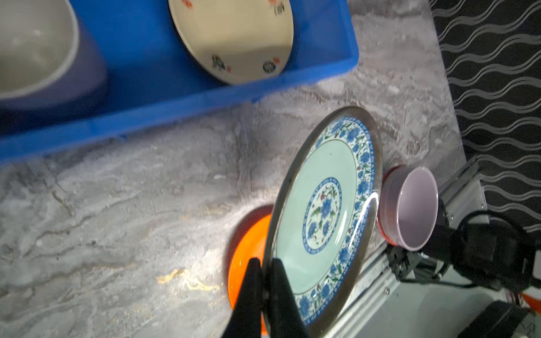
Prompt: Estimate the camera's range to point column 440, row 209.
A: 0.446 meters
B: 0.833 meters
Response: A: 0.446 meters

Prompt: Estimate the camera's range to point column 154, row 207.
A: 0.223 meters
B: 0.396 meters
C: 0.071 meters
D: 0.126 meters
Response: A: 0.223 meters

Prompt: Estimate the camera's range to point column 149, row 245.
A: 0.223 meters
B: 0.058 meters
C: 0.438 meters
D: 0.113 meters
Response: A: 0.223 meters

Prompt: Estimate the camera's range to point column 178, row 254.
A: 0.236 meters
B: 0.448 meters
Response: A: 0.236 meters

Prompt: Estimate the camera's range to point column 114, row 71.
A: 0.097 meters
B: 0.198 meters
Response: B: 0.198 meters

